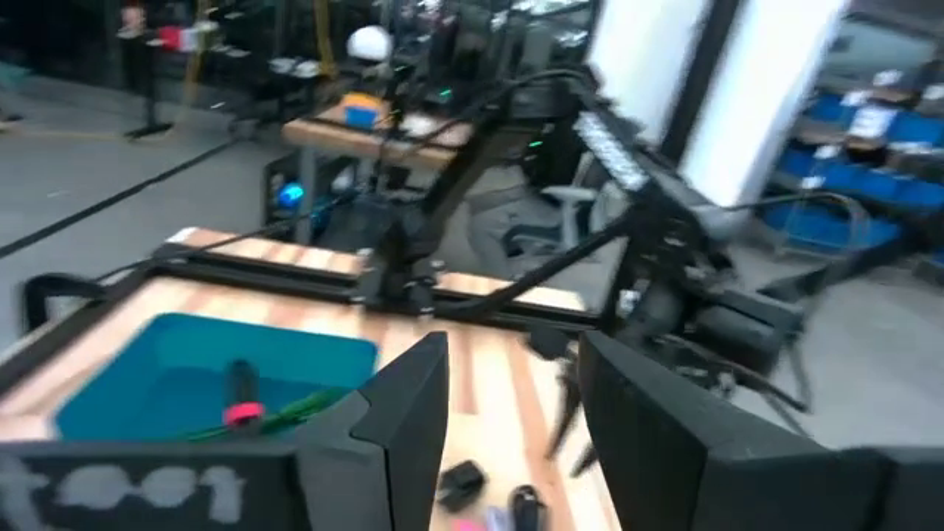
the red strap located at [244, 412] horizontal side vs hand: left
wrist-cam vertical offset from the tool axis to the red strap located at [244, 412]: down: 9.2 inches
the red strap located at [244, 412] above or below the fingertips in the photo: below
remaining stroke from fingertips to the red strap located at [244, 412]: 11.5 inches
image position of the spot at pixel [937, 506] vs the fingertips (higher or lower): lower
